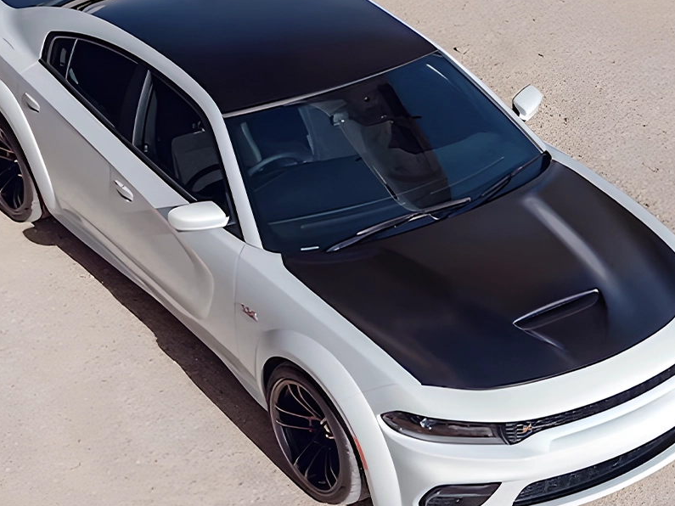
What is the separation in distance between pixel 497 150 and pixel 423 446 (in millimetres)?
1463

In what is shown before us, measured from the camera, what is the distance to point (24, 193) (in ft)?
19.8

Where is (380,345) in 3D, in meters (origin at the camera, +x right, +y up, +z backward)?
(0.15, -0.33, -4.34)

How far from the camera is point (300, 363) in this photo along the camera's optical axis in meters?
4.44

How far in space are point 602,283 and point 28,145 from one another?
273 centimetres

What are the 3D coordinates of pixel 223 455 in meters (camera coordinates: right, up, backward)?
(-0.48, -0.86, -5.13)

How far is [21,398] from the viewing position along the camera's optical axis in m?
5.25

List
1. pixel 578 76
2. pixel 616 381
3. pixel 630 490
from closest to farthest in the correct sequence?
pixel 616 381
pixel 630 490
pixel 578 76

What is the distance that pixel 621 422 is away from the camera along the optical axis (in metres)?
4.41

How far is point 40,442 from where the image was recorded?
5.05 m

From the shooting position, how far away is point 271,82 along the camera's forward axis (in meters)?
4.92

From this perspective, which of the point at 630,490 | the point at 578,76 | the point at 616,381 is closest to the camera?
the point at 616,381

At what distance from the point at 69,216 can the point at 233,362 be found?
1281 millimetres

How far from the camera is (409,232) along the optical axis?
4.73 meters

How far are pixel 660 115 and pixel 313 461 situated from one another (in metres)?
3.83

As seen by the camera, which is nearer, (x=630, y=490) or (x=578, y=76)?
(x=630, y=490)

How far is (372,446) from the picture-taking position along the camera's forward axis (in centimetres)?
431

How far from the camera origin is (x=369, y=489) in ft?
14.8

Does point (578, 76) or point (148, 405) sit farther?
point (578, 76)

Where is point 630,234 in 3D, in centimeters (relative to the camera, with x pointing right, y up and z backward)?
(115, 7, -498)

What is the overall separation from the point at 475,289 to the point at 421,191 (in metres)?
0.54

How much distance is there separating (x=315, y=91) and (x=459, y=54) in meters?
3.33

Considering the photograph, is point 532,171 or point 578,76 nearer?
point 532,171
